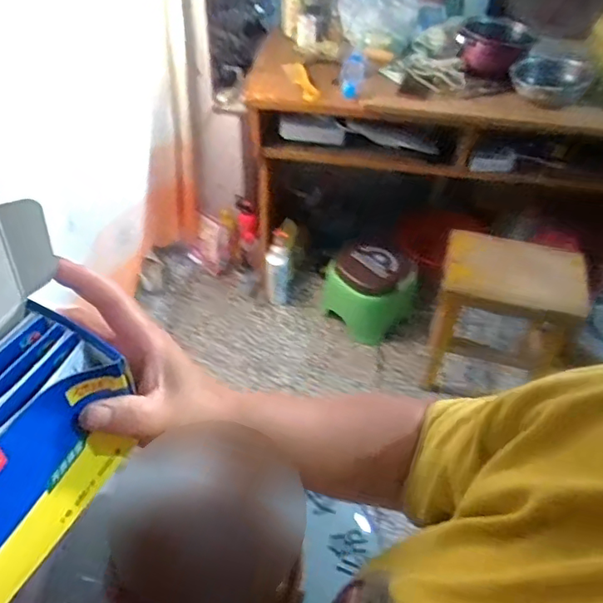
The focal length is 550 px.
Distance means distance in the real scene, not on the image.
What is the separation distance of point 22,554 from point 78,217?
1.692 metres

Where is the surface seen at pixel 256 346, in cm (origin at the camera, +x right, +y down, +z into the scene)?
(-15.3, 15.4, 186.6)

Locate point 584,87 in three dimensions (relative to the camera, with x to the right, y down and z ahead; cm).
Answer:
(74.5, -56.3, 143.2)

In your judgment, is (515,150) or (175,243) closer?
(515,150)

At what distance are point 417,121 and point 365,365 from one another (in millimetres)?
800

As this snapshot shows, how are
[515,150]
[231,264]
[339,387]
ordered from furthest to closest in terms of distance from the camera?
[231,264]
[339,387]
[515,150]

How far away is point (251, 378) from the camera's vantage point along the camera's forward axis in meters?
1.766

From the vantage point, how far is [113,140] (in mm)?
1686

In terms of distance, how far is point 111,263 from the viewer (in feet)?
6.170

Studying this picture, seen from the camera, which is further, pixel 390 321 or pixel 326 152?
pixel 390 321

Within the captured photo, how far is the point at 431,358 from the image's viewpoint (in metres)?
1.830

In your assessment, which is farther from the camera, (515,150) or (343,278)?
(343,278)

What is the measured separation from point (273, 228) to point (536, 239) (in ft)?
2.936

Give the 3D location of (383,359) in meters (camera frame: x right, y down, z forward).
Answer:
(0.280, 0.200, 1.861)

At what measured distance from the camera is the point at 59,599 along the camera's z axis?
0.672 m

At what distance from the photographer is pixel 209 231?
81.53 inches

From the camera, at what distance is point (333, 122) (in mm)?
1513

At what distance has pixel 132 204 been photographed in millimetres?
1833

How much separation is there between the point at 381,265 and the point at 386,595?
1598 mm

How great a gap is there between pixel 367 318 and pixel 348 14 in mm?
947

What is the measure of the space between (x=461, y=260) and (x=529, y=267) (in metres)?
0.183

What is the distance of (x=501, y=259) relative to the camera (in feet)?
4.999

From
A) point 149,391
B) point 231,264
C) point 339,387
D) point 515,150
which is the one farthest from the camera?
point 231,264
